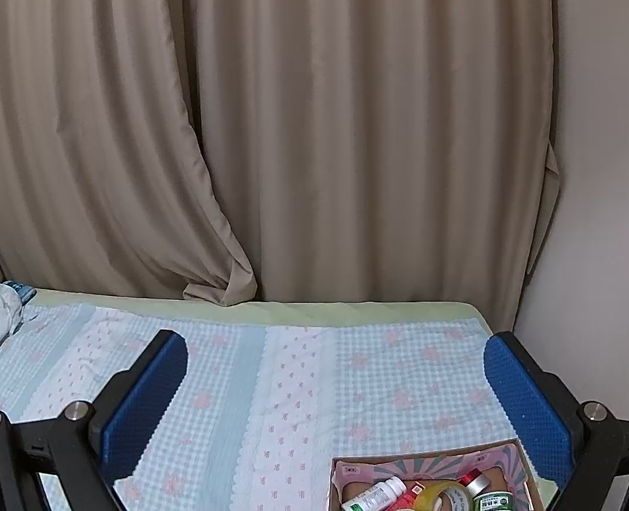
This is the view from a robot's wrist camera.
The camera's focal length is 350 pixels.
I want the depth gap: how far behind the green label at <491, 504> is the spot at <211, 119>, in meters?
Roughly 0.411m.
Please determine how far apart the cardboard box at <528, 480> and the green label at <491, 504> are. Give it in meters.
Roughly 0.070m.
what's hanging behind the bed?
long brownish curtains
Depth of the bed at <230, 394> from the viewer, in meters?
Roughly 0.713m.
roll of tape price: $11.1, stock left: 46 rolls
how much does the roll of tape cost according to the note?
the roll of tape costs $11.1.
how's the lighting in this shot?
soft and fairly even
What's the distance from my viewpoint to the spot at <280, 258>, in meters?
Roughly 0.986m.
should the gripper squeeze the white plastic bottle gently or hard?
gently
